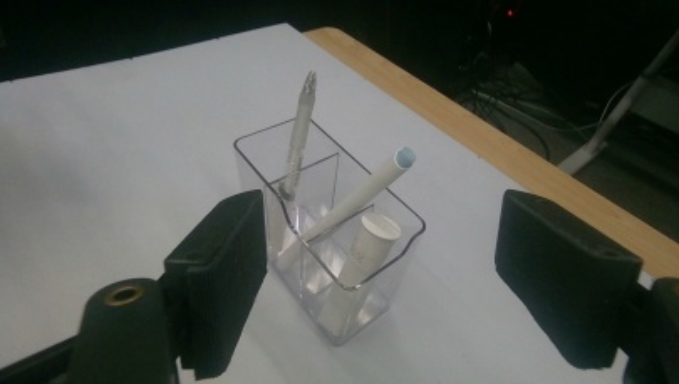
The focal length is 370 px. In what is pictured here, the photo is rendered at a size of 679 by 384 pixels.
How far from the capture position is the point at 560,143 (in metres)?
1.725

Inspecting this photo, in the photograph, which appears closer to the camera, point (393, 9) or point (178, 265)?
point (178, 265)

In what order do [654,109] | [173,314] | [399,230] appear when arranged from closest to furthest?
[173,314]
[399,230]
[654,109]

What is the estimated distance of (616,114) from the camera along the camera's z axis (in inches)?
56.56

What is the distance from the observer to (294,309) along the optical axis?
27.6 centimetres

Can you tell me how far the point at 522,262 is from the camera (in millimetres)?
87

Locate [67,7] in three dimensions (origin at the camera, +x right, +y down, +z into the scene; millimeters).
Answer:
(-410, -279, 550)

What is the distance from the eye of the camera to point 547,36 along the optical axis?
1.760 metres

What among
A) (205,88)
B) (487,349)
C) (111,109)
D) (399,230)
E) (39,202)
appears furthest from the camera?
(205,88)

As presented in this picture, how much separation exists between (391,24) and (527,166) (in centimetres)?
122.6

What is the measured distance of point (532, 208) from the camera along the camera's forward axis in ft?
0.277

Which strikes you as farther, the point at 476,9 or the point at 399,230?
the point at 476,9

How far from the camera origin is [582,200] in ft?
1.380

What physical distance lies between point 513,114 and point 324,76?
1.632m

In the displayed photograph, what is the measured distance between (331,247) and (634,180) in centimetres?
178.1

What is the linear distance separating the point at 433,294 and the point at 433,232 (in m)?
0.065

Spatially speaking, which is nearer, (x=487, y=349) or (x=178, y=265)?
(x=178, y=265)

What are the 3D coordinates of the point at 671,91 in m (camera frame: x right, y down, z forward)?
(1.221, -0.370, 1.317)

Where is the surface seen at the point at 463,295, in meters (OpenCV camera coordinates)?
(0.102, 0.086, 0.300)

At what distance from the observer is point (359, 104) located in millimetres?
476

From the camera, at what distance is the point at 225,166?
0.372 meters

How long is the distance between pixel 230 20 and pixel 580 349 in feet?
2.569

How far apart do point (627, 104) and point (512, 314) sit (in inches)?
60.82
